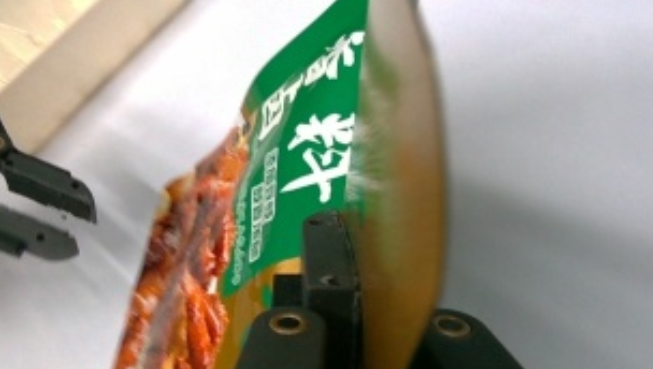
Which is closer to where the photo was taken from, the spot at pixel (211, 127) or the spot at pixel (52, 230)?
A) the spot at pixel (52, 230)
B) the spot at pixel (211, 127)
-> A)
Give me the range from the camera to the spot at pixel (185, 361).
A) 27 centimeters
B) 17 centimeters
-> B)
At what distance from the camera does the spot at pixel (636, 260) appear?
A) 95 centimeters
B) 28 centimeters
C) 15 centimeters
D) 51 centimeters
-> C)
